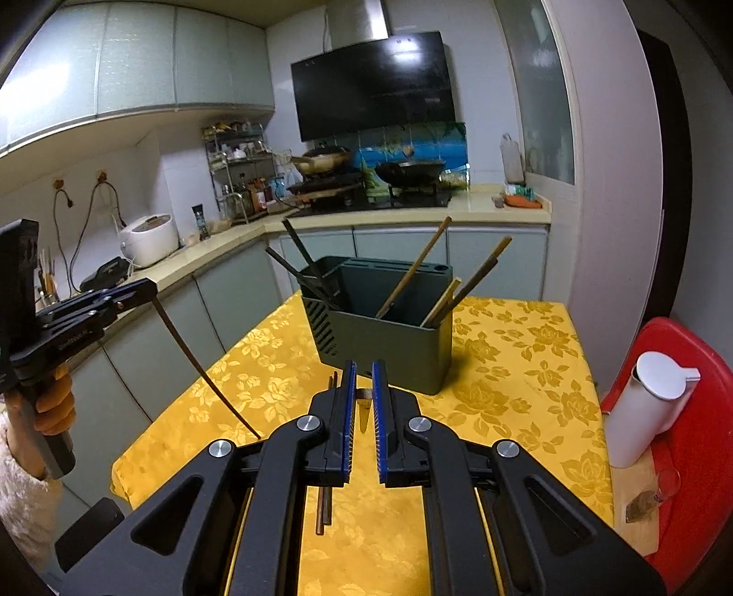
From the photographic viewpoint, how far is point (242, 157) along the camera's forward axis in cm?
130.9

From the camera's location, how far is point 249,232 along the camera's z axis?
1.125 m

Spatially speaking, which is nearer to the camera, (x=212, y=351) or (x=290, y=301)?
(x=290, y=301)

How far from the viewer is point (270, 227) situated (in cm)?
120.8

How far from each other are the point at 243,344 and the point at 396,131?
1332mm

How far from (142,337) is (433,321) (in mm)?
857

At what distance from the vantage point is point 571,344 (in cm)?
39.1

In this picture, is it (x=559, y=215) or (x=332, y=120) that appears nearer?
(x=559, y=215)

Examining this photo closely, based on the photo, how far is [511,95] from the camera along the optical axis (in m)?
1.008

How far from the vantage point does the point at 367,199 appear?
1.280m

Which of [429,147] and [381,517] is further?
[429,147]

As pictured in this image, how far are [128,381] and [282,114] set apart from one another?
1.656 metres

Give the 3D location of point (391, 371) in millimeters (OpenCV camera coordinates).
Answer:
(39, 99, 388)

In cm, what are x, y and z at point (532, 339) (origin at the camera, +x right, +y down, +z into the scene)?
(29.6, 6.7, 42.9)

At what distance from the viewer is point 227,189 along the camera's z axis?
4.399ft

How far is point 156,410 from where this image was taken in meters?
0.703

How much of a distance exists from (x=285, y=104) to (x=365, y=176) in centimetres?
72.7

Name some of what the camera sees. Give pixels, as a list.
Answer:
- light chopstick (362,415)
